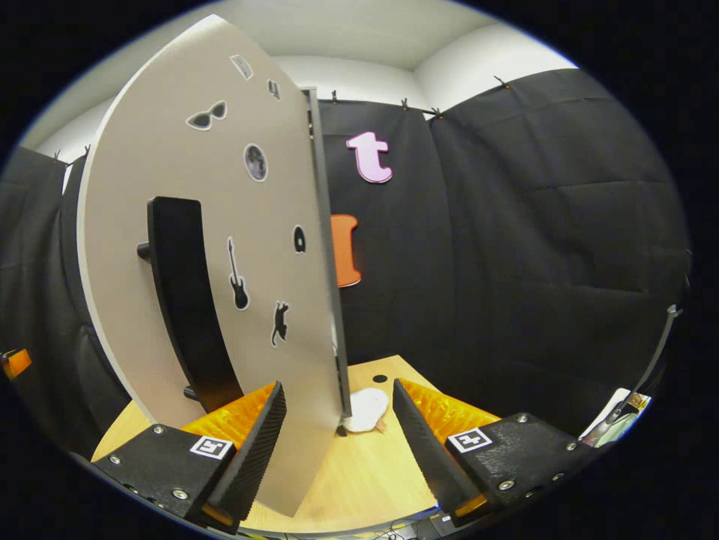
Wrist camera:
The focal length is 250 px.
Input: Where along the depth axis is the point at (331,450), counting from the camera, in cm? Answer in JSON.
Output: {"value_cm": 44}
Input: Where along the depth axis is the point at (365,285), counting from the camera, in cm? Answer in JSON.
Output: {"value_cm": 101}
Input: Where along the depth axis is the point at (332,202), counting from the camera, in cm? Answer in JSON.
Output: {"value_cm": 94}
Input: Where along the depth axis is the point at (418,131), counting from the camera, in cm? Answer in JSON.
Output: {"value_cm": 104}
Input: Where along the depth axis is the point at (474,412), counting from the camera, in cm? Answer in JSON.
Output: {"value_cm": 9}
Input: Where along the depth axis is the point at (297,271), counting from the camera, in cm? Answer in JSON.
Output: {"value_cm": 31}
